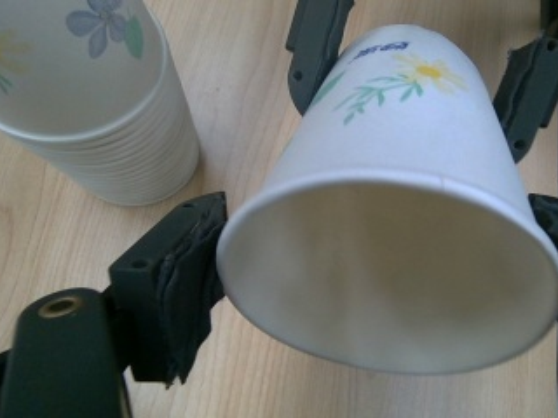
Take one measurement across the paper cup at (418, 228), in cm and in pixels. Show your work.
Real size ~ 6.2 cm
Endpoints: (291, 141), (553, 320)
Apparent size = sqrt((553 - 291)**2 + (320 - 141)**2) = 317 px
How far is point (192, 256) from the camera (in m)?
0.075
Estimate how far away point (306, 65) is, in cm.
11.0
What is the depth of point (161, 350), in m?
0.069
